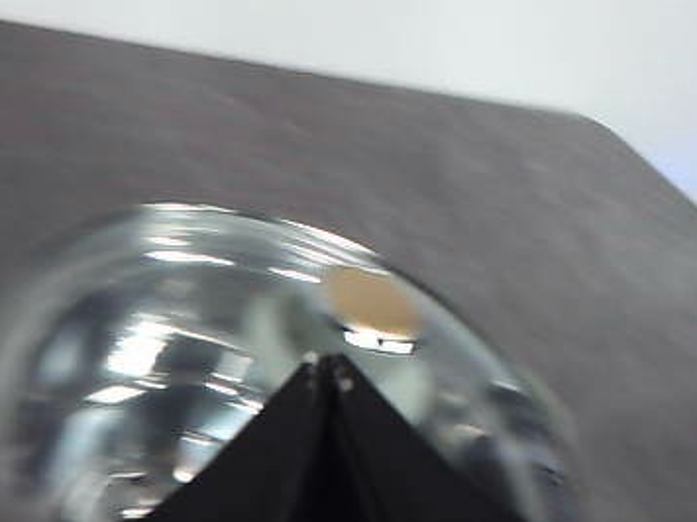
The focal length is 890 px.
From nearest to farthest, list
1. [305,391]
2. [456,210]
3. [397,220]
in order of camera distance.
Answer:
[305,391] < [397,220] < [456,210]

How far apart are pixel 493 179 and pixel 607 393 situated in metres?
0.286

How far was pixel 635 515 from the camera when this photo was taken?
0.594 meters

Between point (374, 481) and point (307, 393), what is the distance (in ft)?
0.082

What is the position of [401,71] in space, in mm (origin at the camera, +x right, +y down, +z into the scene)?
(61, -220, 1021)

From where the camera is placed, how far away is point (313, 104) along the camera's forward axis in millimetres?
864

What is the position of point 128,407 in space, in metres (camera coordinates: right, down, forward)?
(-0.083, 0.055, 0.337)

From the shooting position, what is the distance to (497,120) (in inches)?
41.05

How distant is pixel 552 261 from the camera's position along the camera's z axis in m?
0.819

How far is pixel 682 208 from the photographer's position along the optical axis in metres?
1.067

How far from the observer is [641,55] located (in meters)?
1.208

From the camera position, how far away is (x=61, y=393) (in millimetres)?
325

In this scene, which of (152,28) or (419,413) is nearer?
(419,413)

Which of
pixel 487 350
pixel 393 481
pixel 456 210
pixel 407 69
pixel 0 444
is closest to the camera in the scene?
pixel 393 481

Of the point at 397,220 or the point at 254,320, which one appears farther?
the point at 397,220

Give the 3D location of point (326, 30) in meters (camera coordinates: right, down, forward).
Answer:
(-0.023, -0.244, 0.929)

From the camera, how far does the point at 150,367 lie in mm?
354

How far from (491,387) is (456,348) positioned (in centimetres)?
2.4

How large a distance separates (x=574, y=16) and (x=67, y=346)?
0.910 metres

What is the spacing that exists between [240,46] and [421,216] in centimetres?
27.4

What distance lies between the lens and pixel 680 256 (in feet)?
3.112

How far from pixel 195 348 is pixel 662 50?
3.411ft

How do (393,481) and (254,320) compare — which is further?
(254,320)
